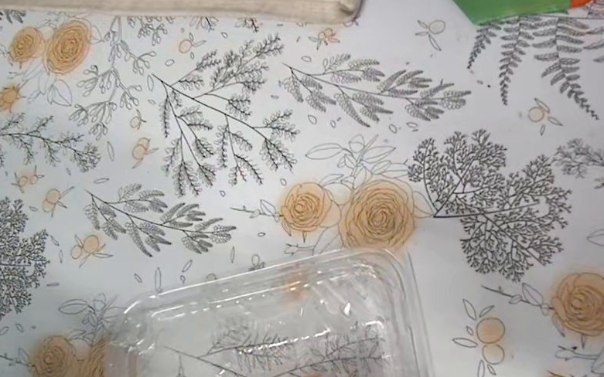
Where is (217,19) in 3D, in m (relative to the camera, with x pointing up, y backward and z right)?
(0.095, -0.358, -0.050)

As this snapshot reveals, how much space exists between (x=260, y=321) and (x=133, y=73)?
0.186 m

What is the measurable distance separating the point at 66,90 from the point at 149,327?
0.576 ft

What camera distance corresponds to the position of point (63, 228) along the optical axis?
1.130 ft

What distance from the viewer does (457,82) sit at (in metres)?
0.278

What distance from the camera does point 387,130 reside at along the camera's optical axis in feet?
0.927

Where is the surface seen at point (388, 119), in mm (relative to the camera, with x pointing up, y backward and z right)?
(33, -285, 48)

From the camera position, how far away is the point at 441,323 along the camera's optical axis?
0.235m

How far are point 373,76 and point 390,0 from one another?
4.5 cm

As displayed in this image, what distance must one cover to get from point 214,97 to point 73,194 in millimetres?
108

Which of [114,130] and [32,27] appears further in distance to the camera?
[32,27]

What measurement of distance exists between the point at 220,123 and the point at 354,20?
3.78 inches

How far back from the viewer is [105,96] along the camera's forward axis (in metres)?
0.371

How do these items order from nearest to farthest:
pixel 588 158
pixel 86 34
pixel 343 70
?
1. pixel 588 158
2. pixel 343 70
3. pixel 86 34

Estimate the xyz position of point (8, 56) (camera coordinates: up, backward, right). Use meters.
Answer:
(0.084, -0.422, -0.208)

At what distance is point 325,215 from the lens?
279 mm

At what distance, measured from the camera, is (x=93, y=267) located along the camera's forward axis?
324mm

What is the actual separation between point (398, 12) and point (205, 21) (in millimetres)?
127

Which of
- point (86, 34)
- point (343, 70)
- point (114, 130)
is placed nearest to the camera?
point (343, 70)

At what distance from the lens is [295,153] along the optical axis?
0.300 meters

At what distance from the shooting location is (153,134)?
1.128 feet

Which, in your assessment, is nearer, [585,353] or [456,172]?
[585,353]

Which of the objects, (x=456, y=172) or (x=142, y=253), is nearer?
(x=456, y=172)
